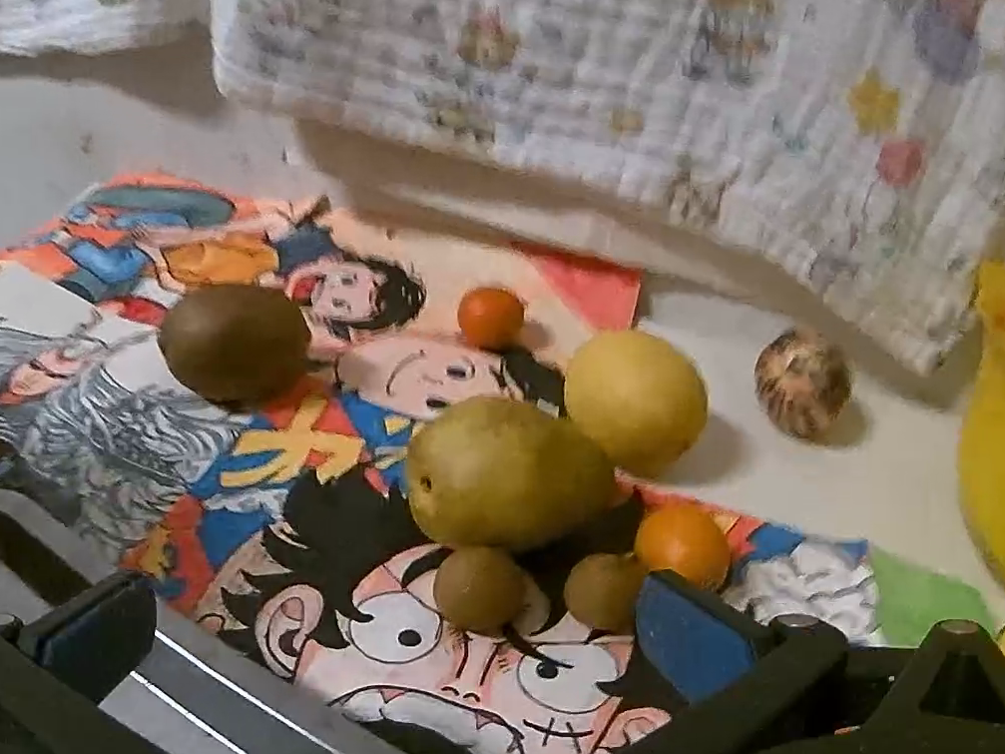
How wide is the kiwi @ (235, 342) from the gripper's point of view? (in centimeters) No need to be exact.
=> Probably around 6 cm.
